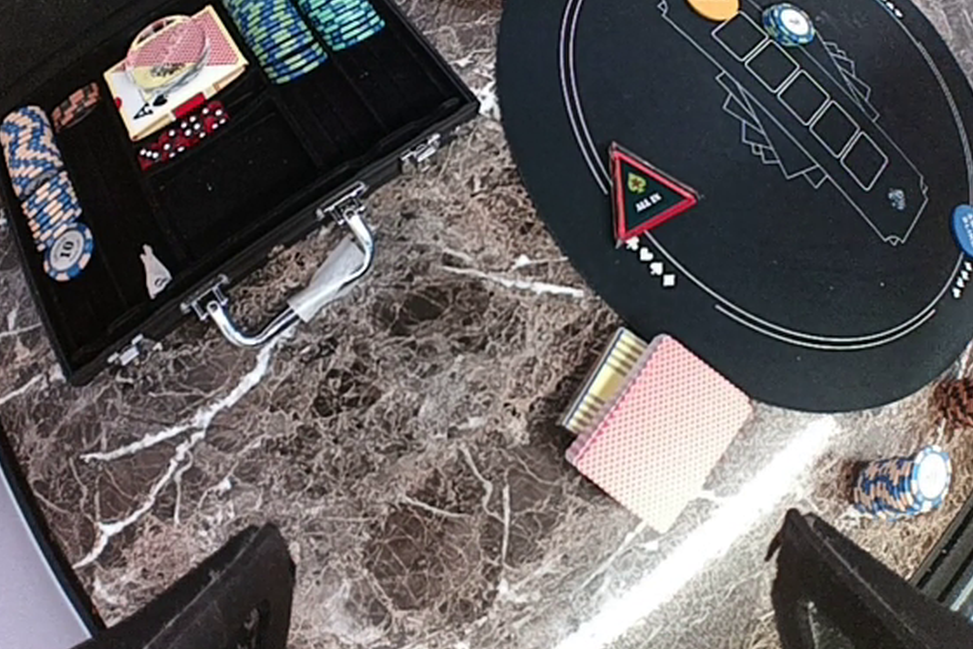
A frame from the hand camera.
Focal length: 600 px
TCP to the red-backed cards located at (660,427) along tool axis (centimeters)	17.5
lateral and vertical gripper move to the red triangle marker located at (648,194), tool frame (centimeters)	7.8 right and 3.5 down
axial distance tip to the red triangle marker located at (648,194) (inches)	11.6
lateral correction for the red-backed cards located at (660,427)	right
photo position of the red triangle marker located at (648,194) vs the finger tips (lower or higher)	higher
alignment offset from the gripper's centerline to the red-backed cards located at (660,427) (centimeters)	7.1 right and 12.4 down
